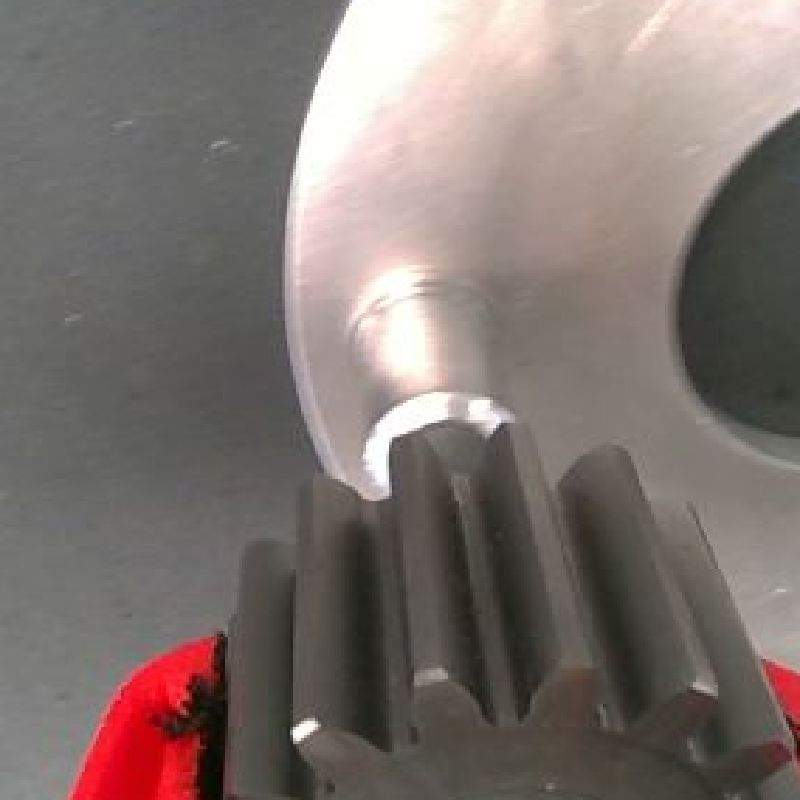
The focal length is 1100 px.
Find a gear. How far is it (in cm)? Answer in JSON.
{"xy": [511, 750], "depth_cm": 7.1}
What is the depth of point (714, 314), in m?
0.133
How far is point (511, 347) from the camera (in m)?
0.129
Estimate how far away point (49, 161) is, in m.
0.120
